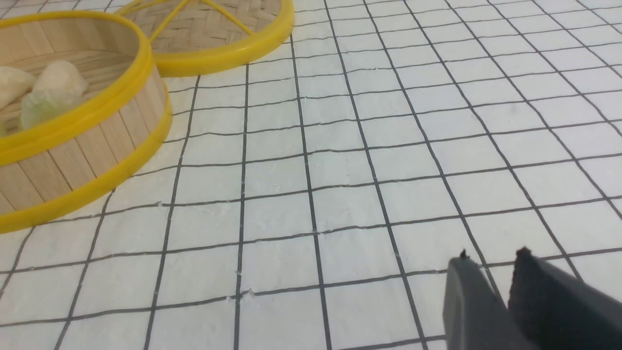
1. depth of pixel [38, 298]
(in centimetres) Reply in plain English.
Pixel [38, 298] has a depth from the camera of 26.1 centimeters.
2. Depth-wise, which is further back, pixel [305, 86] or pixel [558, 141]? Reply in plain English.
Of pixel [305, 86] and pixel [558, 141], the camera is farther from pixel [305, 86].
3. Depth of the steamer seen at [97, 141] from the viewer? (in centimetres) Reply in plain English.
Along the camera's viewing axis, the steamer seen at [97, 141] is 30.3 centimeters out.
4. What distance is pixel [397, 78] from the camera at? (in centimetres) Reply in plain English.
The camera sees pixel [397, 78] at a depth of 40.8 centimeters.
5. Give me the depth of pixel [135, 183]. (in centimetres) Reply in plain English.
The estimated depth of pixel [135, 183] from the camera is 32.8 centimeters.
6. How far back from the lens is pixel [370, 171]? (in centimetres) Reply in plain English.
Pixel [370, 171] lies at roughly 32.0 centimeters from the camera.
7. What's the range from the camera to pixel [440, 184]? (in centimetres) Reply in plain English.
Measured from the camera, pixel [440, 184] is 30.6 centimeters away.
